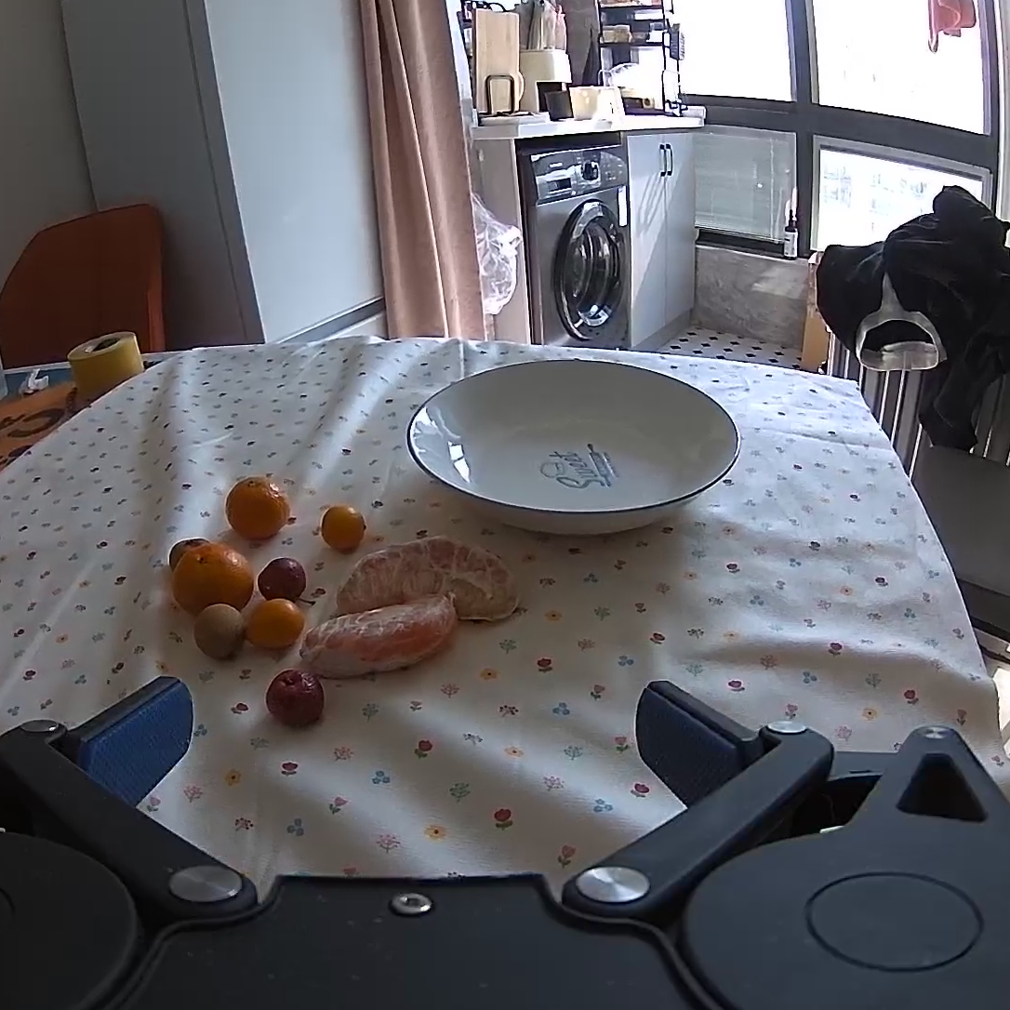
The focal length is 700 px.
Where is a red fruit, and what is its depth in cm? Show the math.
Location: (295, 694)
Edge pixels: (266, 697), (324, 697)
Apparent span = 324 - 266 = 58 px
Actual span ≈ 2.5 cm
Distance from the camera = focal length × actual span / apparent span = 700 × 2.5 / 58 = 30.2 cm
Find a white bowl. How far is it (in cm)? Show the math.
Location: (548, 446)
Edge pixels: (408, 446), (738, 446)
Apparent span = 738 - 408 = 330 px
Actual span ≈ 20.0 cm
Distance from the camera = focal length × actual span / apparent span = 700 × 20.0 / 330 = 42.4 cm
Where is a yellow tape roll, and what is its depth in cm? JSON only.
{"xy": [103, 363], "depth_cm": 66.8}
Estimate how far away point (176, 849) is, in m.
0.06
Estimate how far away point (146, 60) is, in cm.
101.0
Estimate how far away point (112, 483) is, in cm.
50.3
